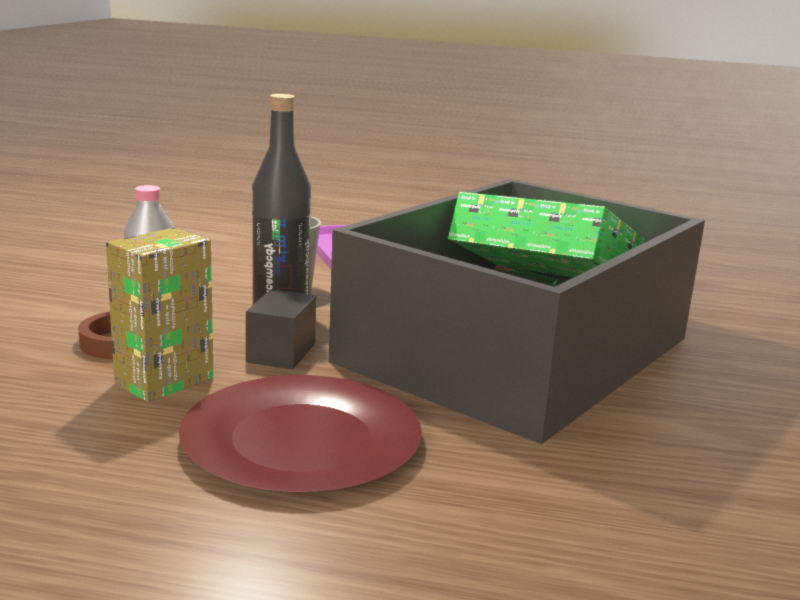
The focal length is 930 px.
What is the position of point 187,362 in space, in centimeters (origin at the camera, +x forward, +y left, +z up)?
(104.9, 24.0, -7.1)

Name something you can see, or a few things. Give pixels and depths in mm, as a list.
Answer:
- box (280, 328): 1104 mm

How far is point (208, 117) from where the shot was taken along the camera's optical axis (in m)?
2.70

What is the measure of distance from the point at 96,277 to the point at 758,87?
3.55 m

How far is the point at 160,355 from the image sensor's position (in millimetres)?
1016

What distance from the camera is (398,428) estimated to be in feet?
3.19

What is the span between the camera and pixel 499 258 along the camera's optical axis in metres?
1.30

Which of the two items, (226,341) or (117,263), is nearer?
(117,263)

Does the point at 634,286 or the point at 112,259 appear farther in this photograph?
the point at 634,286

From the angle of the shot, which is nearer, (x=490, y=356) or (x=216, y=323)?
(x=490, y=356)

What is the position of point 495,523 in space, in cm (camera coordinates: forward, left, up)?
(83.8, -8.6, -20.2)

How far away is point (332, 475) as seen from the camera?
2.886 ft

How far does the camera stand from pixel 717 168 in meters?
2.40

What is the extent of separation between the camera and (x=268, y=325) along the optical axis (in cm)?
110.7

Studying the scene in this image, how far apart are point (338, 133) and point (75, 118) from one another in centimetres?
73.1

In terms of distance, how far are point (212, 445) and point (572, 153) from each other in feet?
5.82

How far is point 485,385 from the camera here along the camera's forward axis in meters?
1.00

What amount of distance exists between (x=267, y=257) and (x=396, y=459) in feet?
1.32
